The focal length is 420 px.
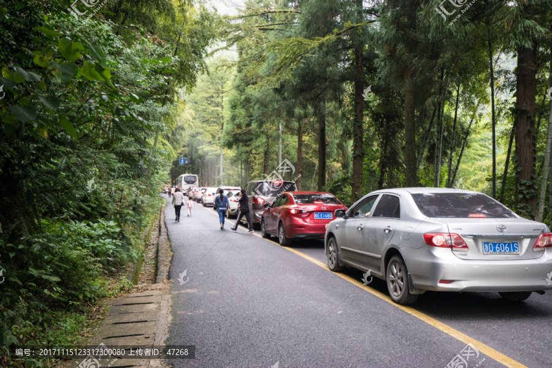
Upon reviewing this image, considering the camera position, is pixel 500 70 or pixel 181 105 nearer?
pixel 500 70

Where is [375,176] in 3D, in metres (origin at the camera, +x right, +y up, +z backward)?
(5.00, 0.38, -20.91)

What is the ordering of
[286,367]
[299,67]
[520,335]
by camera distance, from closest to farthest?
[286,367] → [520,335] → [299,67]

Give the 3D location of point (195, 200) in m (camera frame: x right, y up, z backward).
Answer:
(-9.00, -1.90, -46.88)

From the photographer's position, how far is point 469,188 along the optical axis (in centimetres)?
2655

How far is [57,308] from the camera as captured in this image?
4.99m

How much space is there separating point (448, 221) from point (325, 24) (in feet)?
40.5

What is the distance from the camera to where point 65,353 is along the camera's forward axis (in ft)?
12.8

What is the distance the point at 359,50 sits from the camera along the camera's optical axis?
16188 mm

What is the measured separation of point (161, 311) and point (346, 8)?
13273 millimetres

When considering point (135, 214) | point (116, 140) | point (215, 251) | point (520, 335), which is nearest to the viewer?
point (520, 335)

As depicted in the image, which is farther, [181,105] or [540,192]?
[181,105]

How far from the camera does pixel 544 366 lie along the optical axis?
3.61 meters

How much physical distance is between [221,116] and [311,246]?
1763 inches

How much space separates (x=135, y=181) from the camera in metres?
7.68

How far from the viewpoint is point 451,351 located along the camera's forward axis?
4.00 meters

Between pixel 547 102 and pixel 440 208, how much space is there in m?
8.68

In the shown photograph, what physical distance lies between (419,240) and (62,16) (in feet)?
14.9

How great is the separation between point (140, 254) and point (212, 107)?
4749 centimetres

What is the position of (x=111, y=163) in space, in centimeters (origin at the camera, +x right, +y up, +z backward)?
(-237, 30, -600)

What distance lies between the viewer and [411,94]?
1295cm

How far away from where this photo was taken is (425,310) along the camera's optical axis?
17.9ft

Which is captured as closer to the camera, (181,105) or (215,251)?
(215,251)
